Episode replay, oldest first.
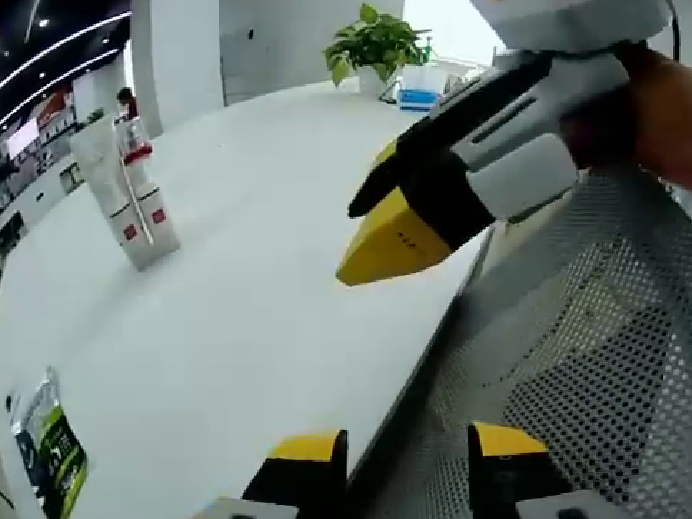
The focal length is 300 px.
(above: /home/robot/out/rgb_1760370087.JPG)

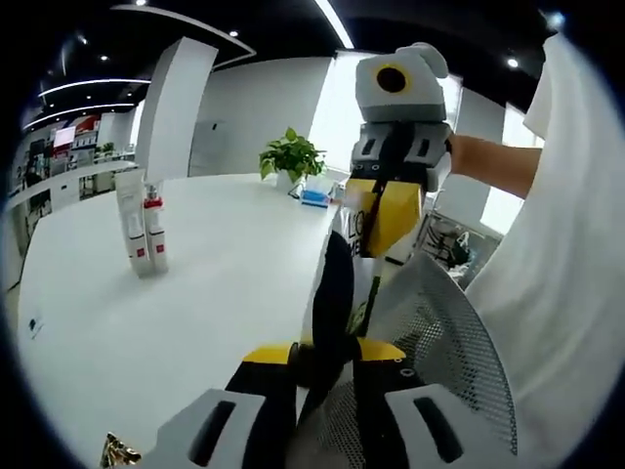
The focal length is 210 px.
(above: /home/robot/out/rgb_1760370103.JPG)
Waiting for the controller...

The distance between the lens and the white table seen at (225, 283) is 332 mm.
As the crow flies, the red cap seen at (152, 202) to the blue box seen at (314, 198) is 762 mm.
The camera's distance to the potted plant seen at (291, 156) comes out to 1032 mm.
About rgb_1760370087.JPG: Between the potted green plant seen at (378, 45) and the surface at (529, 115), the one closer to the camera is the surface at (529, 115).
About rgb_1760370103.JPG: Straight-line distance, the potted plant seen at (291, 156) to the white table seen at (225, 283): 893 mm.
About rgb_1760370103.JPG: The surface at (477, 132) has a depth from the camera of 1650 mm.
